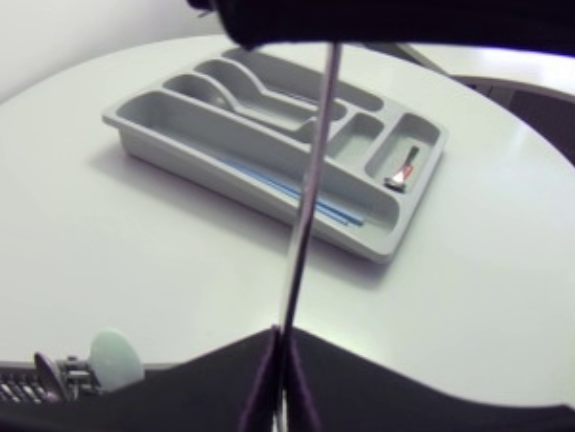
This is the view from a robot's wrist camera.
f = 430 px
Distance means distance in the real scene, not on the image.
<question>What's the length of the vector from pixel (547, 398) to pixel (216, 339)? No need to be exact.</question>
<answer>Measured in 3D, the distance from pixel (547, 398) to pixel (216, 339) is 30 cm.</answer>
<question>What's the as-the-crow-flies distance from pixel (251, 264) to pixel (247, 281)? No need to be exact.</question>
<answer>The distance from pixel (251, 264) to pixel (247, 281) is 2 cm.</answer>
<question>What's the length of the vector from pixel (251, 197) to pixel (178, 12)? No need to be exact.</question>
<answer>The distance from pixel (251, 197) to pixel (178, 12) is 75 cm.</answer>
